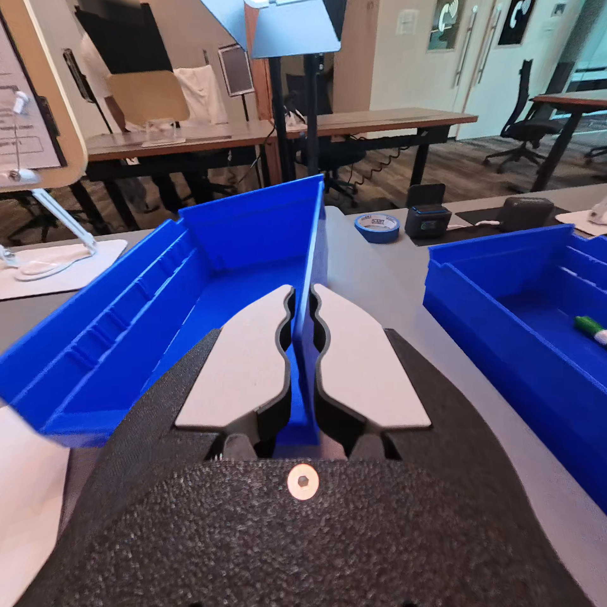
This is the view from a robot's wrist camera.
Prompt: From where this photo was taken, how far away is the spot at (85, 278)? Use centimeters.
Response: 41.4

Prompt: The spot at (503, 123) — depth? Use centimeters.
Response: 442.0

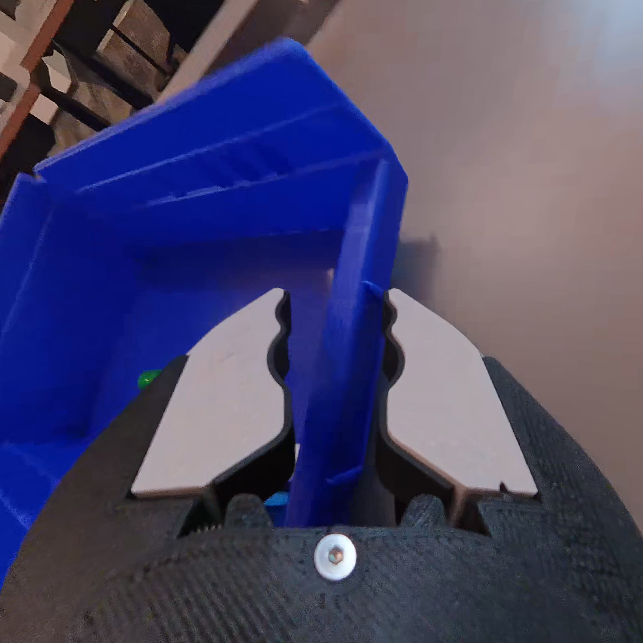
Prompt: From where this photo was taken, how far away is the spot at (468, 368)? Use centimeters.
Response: 8.9

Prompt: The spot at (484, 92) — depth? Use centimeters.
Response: 18.6

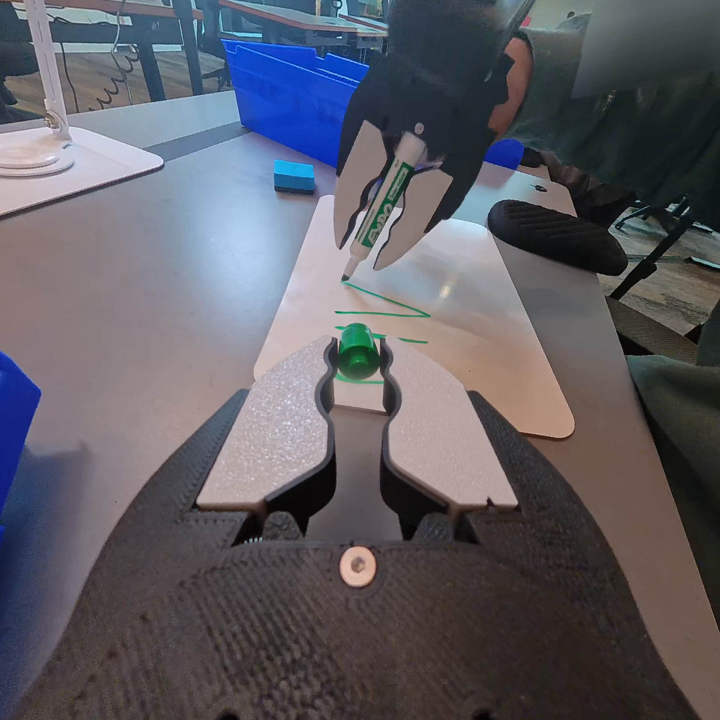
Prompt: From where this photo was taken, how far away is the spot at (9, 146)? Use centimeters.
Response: 31.7

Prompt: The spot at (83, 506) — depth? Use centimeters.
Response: 13.9

